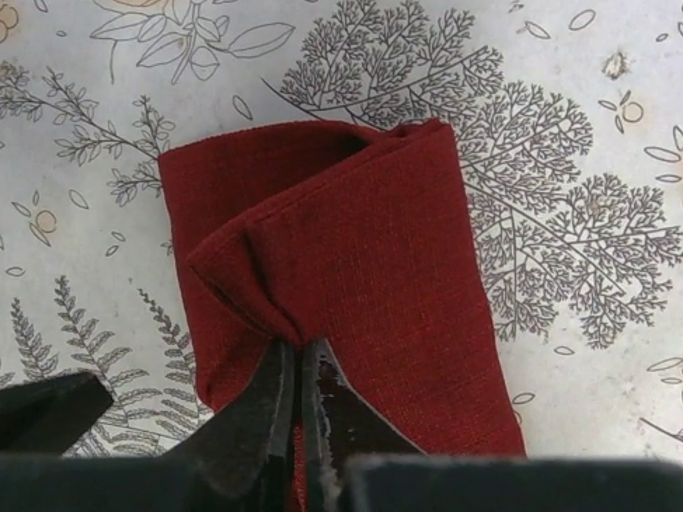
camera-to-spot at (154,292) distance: 0.196 m
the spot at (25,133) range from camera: 0.192 m
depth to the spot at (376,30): 0.180 m
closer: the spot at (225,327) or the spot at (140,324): The spot at (225,327)
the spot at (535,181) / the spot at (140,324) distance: 0.132 m
